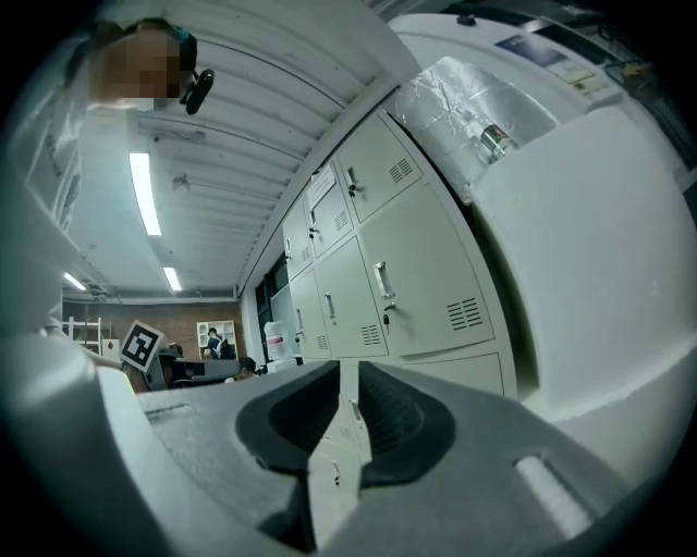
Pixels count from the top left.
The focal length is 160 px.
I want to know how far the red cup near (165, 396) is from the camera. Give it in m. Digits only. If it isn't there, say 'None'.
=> None
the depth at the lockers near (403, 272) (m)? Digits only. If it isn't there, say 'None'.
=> 0.44
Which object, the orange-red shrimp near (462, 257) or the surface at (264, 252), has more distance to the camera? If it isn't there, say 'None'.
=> None
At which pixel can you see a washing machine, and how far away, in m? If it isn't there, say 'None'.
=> None
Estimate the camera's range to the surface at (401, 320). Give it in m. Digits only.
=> 0.43
